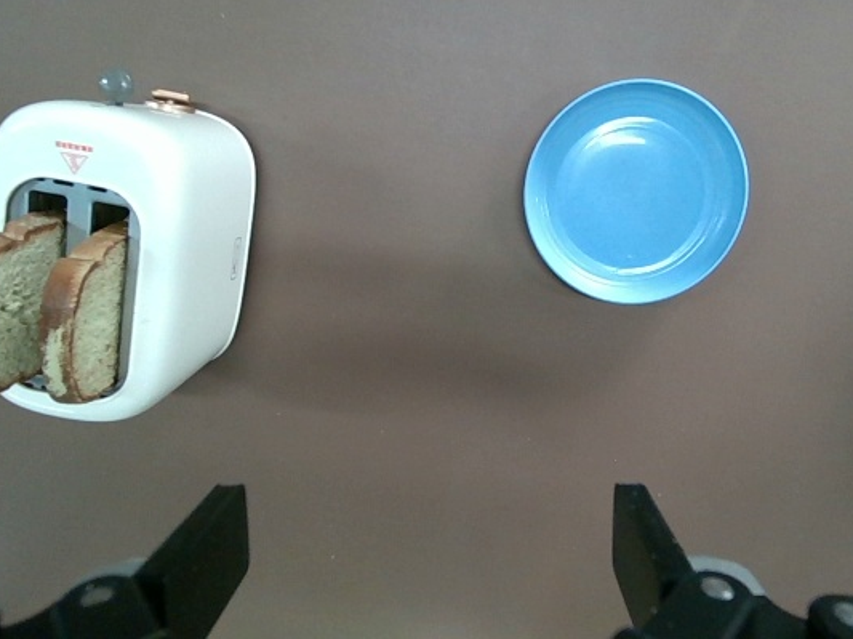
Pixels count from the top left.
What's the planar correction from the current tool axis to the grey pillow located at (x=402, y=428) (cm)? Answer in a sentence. This photo doesn't show any grey pillow.
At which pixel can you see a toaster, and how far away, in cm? (x=178, y=257), 43.1 cm
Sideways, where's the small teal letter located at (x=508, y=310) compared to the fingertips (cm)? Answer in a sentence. No small teal letter in view, so I can't say.
